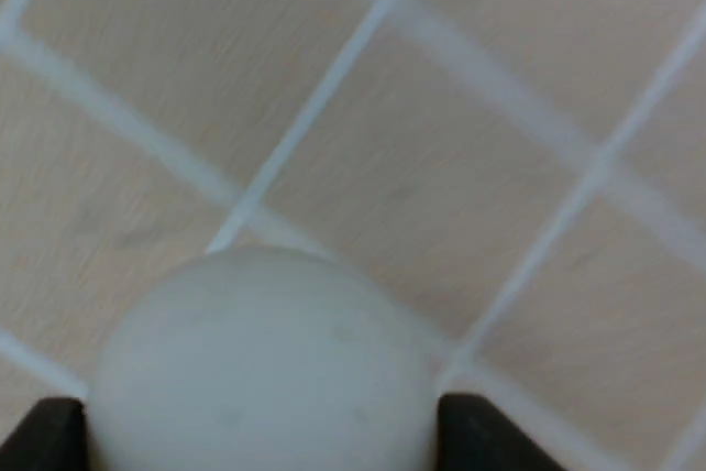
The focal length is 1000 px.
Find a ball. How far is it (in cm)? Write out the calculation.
Pixel: (263, 405)
Edges: (88, 419), (434, 419)
Apparent span = 434 - 88 = 346 px
Real span: about 3.9 cm
Distance = focal length * real span / apparent span = 1000 * 3.9 / 346 = 11.3 cm
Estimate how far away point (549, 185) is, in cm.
16.3
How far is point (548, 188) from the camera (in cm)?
16.3
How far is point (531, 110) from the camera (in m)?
0.160
